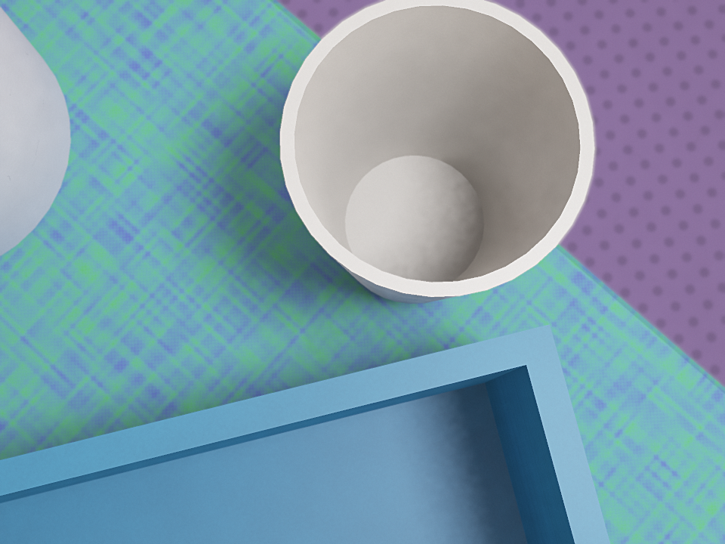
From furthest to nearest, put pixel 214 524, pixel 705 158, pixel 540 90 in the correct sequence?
pixel 705 158 > pixel 214 524 > pixel 540 90

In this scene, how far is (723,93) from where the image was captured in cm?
110.1

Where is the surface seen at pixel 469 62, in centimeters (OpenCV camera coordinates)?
(2.5, -4.9, 24.3)

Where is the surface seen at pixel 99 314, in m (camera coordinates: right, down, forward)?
(-0.076, 0.012, 0.298)

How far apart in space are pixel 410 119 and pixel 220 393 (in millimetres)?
94

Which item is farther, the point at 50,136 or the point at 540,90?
the point at 50,136

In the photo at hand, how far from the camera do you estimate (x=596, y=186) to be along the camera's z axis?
1.083 m

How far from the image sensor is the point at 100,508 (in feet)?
0.941

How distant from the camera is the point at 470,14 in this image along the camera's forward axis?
22.3 centimetres

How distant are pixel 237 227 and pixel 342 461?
0.075 m

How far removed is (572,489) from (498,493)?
2.85 inches

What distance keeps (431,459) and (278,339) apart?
5.5 centimetres

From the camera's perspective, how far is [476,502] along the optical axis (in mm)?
288

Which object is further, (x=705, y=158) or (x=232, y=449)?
(x=705, y=158)

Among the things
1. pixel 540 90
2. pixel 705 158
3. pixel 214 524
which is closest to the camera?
pixel 540 90

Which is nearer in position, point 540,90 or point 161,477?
point 540,90

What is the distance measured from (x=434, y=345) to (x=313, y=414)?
84mm

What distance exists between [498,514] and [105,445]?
4.69 inches

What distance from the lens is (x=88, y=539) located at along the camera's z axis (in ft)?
0.937

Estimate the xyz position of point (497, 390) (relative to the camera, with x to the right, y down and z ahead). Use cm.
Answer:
(3.6, 3.1, 27.3)

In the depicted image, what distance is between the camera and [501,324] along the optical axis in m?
0.299

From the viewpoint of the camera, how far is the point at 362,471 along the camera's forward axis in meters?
0.289

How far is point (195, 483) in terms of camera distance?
0.288 metres
